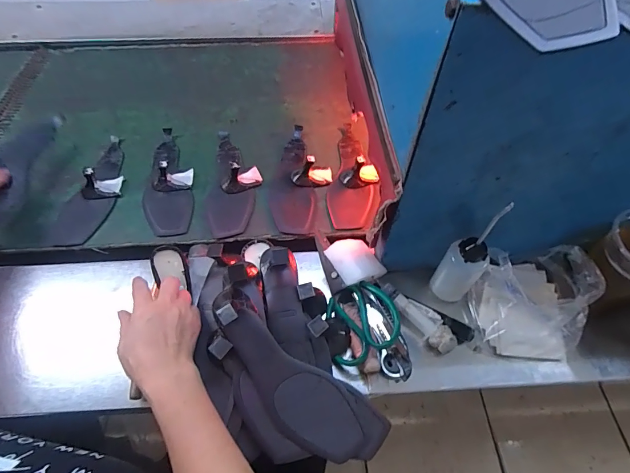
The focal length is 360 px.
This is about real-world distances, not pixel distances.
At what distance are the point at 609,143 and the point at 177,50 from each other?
87.3 cm

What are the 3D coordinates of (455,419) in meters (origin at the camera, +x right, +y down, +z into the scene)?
(0.437, 0.568, 1.111)

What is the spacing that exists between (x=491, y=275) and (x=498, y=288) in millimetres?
21

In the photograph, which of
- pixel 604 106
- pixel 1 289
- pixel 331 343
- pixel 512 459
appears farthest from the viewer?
pixel 512 459

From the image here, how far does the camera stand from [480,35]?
0.23m

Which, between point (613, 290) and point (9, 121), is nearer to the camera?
point (613, 290)

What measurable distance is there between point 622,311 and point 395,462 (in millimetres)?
869

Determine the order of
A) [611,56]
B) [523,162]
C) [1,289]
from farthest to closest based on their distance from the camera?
[1,289]
[523,162]
[611,56]

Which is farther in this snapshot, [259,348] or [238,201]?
[238,201]

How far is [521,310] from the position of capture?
1.462 feet

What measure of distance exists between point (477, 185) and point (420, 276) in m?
0.18

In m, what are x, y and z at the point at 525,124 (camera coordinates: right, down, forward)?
(0.174, -0.092, 0.295)

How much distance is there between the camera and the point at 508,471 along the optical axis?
1062mm

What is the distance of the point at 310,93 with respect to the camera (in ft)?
2.42

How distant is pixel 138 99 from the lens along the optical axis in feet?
2.47

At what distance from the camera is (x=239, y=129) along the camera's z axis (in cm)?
69.2

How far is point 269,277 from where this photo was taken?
17.43 inches

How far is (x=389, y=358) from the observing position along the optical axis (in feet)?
1.39

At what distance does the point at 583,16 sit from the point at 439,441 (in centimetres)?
118.5

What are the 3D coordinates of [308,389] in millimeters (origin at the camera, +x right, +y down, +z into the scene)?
(-7, 173, 402)

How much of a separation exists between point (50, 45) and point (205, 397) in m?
0.93

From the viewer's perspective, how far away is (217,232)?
562mm
